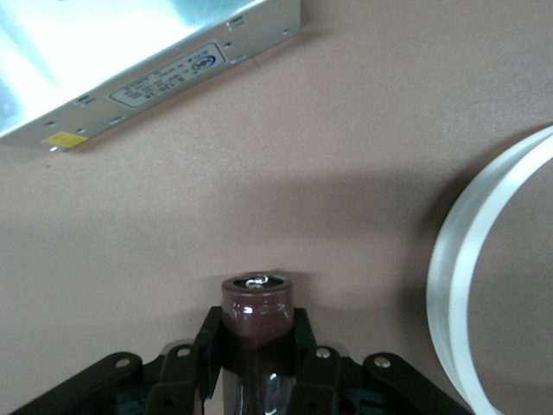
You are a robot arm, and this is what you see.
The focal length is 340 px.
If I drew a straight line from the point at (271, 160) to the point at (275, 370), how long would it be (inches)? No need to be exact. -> 4 in
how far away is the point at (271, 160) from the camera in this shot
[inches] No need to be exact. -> 6 in
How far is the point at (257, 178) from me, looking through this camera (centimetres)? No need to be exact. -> 16 cm
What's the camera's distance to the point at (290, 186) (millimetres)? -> 159 mm
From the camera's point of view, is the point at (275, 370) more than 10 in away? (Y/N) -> N
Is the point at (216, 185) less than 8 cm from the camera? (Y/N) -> N
